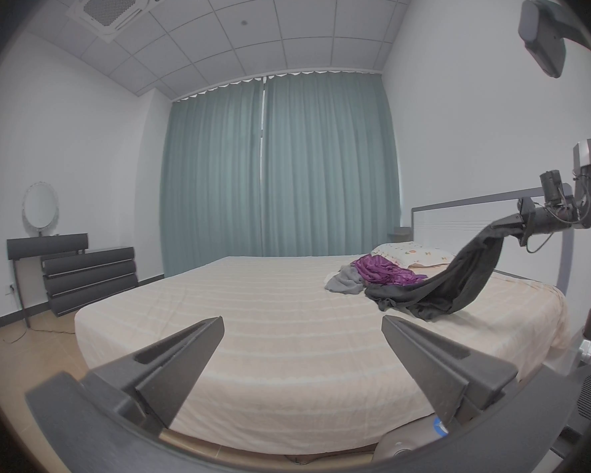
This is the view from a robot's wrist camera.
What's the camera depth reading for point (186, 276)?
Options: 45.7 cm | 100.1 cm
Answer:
100.1 cm
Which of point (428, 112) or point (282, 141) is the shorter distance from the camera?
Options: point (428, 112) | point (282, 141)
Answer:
point (428, 112)
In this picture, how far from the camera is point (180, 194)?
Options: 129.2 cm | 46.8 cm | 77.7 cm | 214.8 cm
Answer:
214.8 cm
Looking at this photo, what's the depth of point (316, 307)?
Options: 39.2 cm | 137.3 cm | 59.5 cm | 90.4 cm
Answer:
59.5 cm
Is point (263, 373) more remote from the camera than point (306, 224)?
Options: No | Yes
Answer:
No
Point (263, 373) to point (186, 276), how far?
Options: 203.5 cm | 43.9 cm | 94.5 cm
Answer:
94.5 cm
